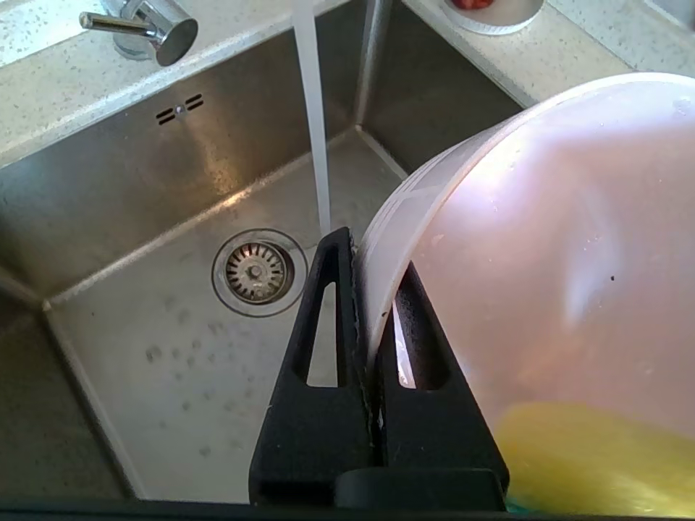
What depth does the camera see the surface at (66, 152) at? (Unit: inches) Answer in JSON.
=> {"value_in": 15.7}
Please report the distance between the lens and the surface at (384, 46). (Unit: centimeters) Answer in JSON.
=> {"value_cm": 51.9}
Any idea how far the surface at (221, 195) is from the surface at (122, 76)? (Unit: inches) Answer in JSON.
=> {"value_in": 7.6}
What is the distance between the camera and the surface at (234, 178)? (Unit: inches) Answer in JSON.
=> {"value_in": 22.3}
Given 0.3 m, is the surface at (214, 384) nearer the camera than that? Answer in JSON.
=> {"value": false}
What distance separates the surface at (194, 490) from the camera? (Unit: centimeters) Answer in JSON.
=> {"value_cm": 46.4}
